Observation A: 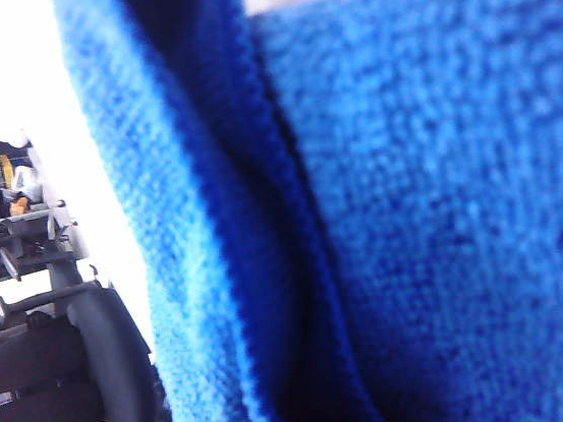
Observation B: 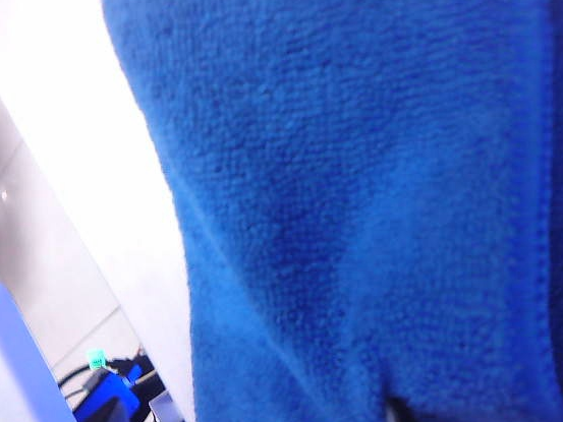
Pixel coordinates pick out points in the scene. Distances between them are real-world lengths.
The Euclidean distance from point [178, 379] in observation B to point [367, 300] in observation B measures 11 cm.
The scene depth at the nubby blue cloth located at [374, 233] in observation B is 12 cm.
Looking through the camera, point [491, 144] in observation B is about 11 cm away.
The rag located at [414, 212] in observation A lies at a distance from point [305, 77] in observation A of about 3 cm.
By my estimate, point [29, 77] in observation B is 21 cm from the camera.
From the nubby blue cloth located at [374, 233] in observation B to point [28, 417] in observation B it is 25 cm.
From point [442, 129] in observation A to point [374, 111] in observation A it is 1 cm.
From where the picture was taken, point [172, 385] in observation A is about 10 cm away.
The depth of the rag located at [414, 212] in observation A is 7 cm.
